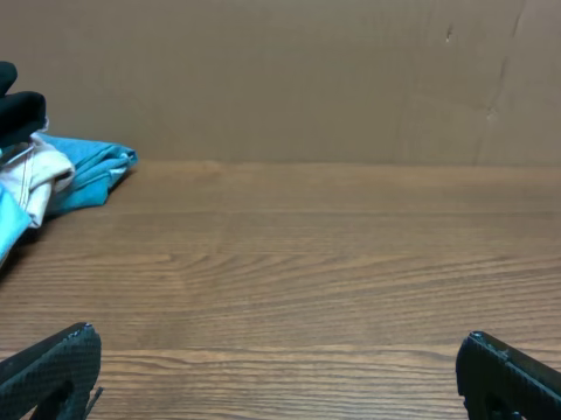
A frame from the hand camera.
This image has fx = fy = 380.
Please tell me the depth of the point at [54, 75] as seen from the camera.
Answer:
approx. 0.546 m
For this image, determine the depth of the point at [393, 176].
Answer:
approx. 0.588 m
From the camera, how far is the point at [504, 316]?
Answer:
approx. 0.337 m
Determine whether the point at [53, 345] is located at a distance greater than 0.1 m from the camera.
Answer:
no
distance from camera to the point at [111, 36]?
Answer:
approx. 0.525 m
